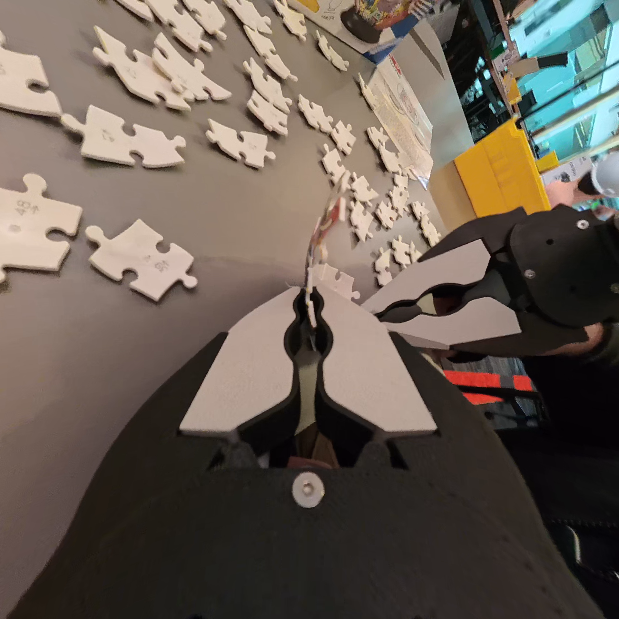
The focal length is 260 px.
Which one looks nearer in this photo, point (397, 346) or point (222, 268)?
point (397, 346)

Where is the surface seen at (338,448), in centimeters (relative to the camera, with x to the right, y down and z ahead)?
(1.8, 8.6, 16.1)

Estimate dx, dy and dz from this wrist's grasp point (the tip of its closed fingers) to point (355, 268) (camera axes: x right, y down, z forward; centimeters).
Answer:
(3.7, -2.4, 7.0)

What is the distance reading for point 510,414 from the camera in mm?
2381

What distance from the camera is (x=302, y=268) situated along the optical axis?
173 millimetres

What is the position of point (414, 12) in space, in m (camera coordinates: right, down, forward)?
(0.122, -0.346, 0.302)

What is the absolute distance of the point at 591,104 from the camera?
14.680ft

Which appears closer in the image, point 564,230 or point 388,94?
point 564,230

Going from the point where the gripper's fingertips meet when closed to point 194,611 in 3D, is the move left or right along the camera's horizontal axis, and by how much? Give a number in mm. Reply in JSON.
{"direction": "left", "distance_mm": 16}

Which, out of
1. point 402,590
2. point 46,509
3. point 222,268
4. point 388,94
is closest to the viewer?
point 402,590

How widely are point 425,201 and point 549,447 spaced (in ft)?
1.036

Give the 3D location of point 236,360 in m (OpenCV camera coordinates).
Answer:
(-0.023, 0.016, 0.082)

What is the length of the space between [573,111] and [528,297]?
285.76 inches

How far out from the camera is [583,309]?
0.145 meters

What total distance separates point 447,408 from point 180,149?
163mm

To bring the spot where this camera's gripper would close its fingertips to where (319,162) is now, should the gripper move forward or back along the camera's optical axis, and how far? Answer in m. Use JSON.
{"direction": "forward", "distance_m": 0.071}

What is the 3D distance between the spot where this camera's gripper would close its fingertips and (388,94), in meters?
0.365

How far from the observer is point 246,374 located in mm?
78

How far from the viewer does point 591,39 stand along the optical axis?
13.731 ft

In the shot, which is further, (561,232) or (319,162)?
(319,162)

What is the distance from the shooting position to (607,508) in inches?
7.19

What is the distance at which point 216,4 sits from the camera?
17.7cm

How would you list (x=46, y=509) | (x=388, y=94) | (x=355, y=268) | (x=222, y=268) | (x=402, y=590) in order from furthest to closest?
(x=388, y=94)
(x=355, y=268)
(x=222, y=268)
(x=46, y=509)
(x=402, y=590)

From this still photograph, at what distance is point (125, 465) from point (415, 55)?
0.763 metres

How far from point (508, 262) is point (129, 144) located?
212mm

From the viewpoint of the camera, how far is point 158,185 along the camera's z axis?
0.122m
